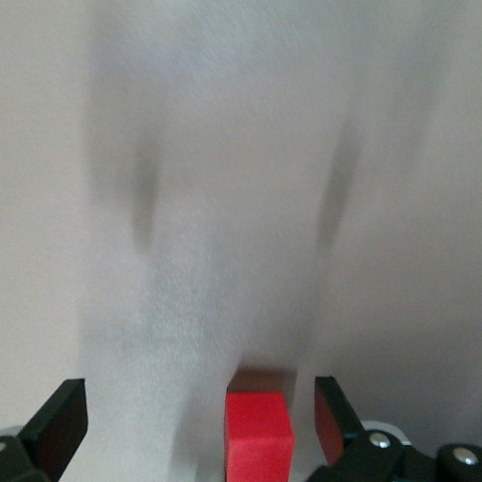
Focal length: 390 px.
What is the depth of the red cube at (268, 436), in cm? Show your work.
Real size ≈ 3.4 cm
Opposite edges: (225, 436), (293, 436)
Size in the image = 293 - 225 = 68 px
Distance from the camera = focal length × real size / size in the image = 390 × 3.4 / 68 = 19.5 cm
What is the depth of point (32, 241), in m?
0.200
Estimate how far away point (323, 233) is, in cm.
19.8
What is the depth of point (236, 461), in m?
0.196
